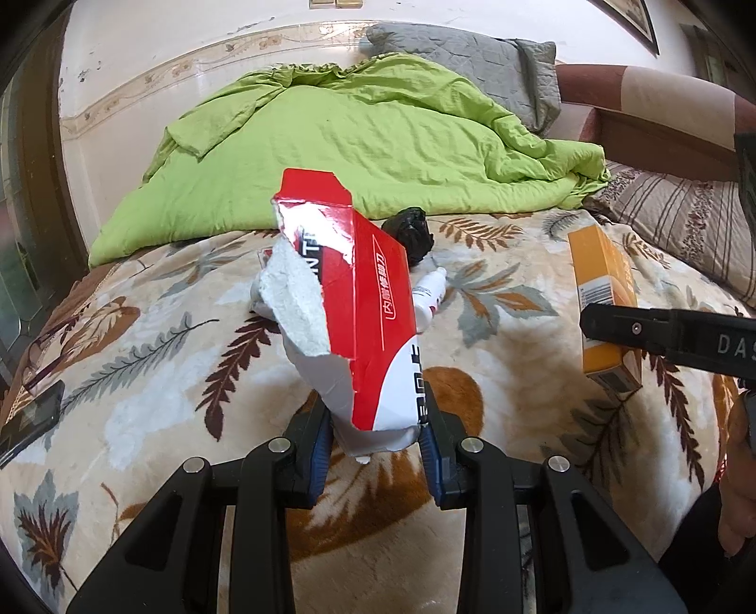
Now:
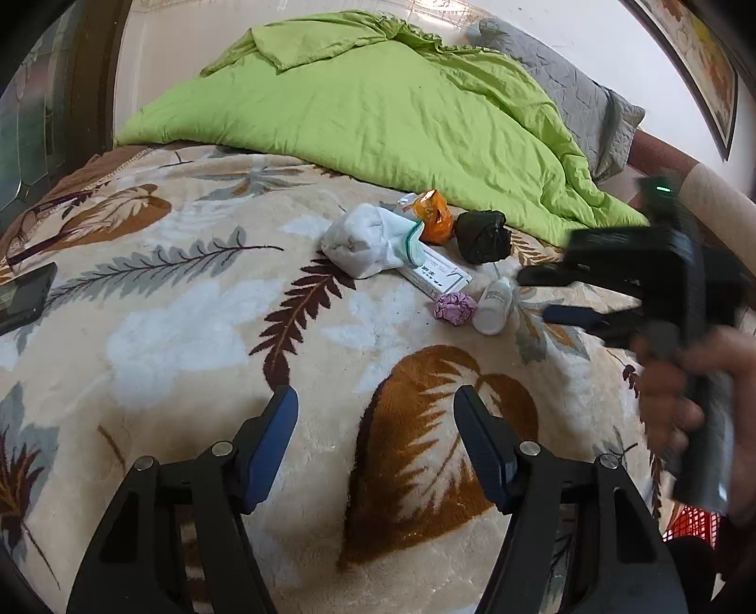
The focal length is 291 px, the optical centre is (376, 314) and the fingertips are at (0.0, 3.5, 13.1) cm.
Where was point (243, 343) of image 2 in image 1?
[190, 403]
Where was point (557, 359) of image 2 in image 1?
[513, 329]
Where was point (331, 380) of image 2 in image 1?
[257, 416]
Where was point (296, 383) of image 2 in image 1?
[229, 425]
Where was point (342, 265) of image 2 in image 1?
[267, 316]
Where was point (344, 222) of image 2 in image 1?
[258, 279]
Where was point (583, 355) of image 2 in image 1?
[549, 313]
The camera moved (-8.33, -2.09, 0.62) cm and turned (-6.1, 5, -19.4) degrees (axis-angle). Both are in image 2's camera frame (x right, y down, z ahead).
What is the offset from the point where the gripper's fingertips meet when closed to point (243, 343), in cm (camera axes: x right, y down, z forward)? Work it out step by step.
In image 1: (190, 403)
Lens distortion: too large to triangulate
Estimated depth ≈ 15.9 cm
Right of the camera ≈ -7.9 cm
Down from the camera ≈ 1.7 cm
Offset = (right, down, depth) - fingertips = (-7.9, 1.7, 15.9) - (0.0, 3.5, 13.1) = (-7.9, -1.8, 2.8) cm
Between the fingers? no
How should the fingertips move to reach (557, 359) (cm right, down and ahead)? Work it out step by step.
In image 1: (513, 329)
Lens distortion: too large to triangulate
Estimated depth ≈ 24.2 cm
Right of the camera ≈ 17.6 cm
Down from the camera ≈ 4.4 cm
Offset = (right, down, depth) - fingertips = (17.6, 4.4, 24.2) - (0.0, 3.5, 13.1) = (17.6, 0.9, 11.1) cm
Between the fingers? no
